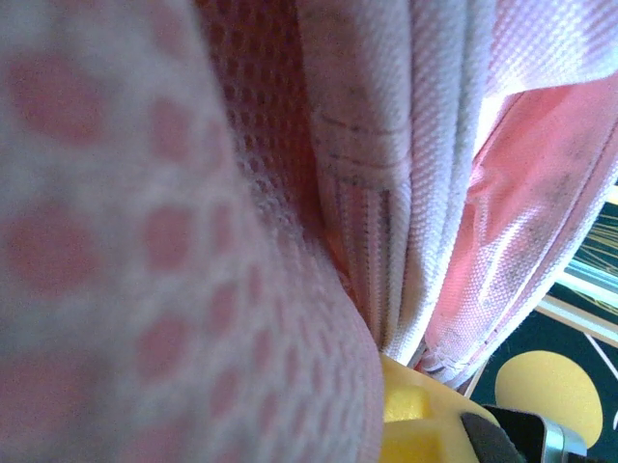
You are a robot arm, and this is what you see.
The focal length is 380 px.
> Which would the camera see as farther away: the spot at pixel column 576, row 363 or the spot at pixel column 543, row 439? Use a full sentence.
Out of the spot at pixel column 576, row 363 and the spot at pixel column 543, row 439, the one further from the camera is the spot at pixel column 576, row 363.
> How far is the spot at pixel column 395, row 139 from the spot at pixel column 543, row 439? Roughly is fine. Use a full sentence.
Taking depth into account, the spot at pixel column 395, row 139 and the spot at pixel column 543, row 439 are 17cm apart.
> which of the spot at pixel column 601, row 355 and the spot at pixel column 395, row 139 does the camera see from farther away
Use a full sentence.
Of the spot at pixel column 601, row 355 and the spot at pixel column 395, row 139, the one with the larger depth is the spot at pixel column 601, row 355.
